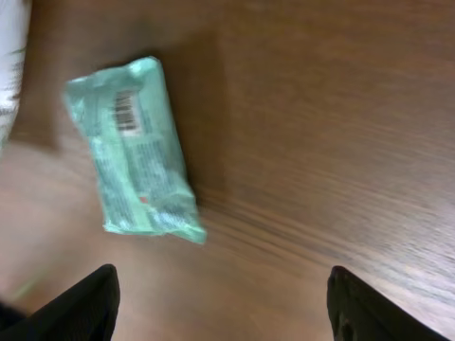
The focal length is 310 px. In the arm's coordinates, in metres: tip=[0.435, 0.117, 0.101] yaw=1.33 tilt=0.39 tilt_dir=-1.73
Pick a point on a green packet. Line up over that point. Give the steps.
Green packet: at (117, 100)
Spot straight below the gripper: (289, 153)
Error right in the picture ≈ -0.093 m
Error up in the picture ≈ 0.031 m
Picture right, in the arm's axes = (cos(yaw), sin(yaw)) = (cos(1.33), sin(1.33)) = (0.238, 0.971)
Picture up, in the arm's axes = (-sin(yaw), cos(yaw)) = (-0.971, 0.238)
Move = error right · picture right + error up · picture up = -0.093 · (0.238, 0.971) + 0.031 · (-0.971, 0.238) = (-0.052, -0.083) m
Target = tip + move = (0.435, 0.117) + (-0.052, -0.083) = (0.383, 0.034) m
Distance to move = √((-0.052)² + (-0.083)²) = 0.098 m
Lined up to begin with (within 0.02 m)? 0.098 ≥ 0.02, so no
